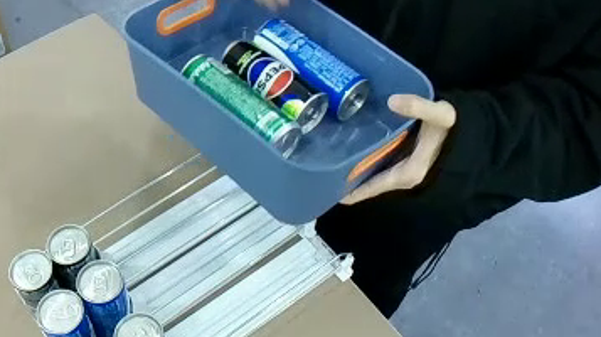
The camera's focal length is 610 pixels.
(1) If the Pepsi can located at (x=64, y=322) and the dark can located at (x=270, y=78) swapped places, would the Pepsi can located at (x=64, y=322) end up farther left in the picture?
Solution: no
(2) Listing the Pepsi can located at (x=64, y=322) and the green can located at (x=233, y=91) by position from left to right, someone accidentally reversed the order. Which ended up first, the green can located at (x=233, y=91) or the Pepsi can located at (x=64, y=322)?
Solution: the green can
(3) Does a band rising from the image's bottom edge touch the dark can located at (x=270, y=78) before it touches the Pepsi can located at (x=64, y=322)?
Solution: no
